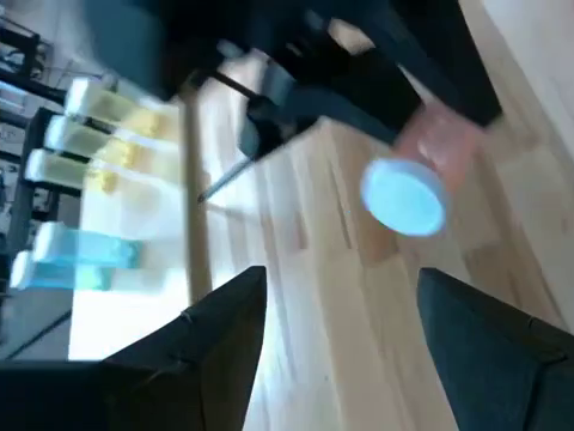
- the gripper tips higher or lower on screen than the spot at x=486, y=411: higher
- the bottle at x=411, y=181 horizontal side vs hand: right
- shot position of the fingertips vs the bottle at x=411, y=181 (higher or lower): lower
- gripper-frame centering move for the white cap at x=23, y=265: 0.219 meters left; 0.070 meters down
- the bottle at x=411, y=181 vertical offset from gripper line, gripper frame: 0.029 meters up
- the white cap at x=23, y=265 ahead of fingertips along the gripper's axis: 0.149 meters
